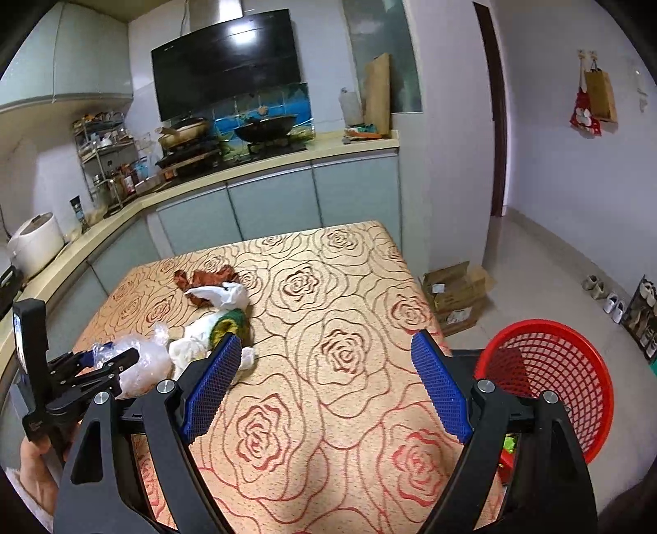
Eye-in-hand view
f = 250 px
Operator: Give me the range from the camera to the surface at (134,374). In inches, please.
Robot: Maybe 7.8 inches.
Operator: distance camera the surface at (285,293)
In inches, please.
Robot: 14.2 inches from the camera.
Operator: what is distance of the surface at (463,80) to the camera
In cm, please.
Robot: It's about 59.6 centimetres away.
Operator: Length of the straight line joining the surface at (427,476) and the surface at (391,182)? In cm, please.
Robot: Best guess: 108.8 centimetres.
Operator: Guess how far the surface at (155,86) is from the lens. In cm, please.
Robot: 90.4 centimetres, roughly.
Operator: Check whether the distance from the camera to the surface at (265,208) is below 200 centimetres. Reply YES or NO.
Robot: YES
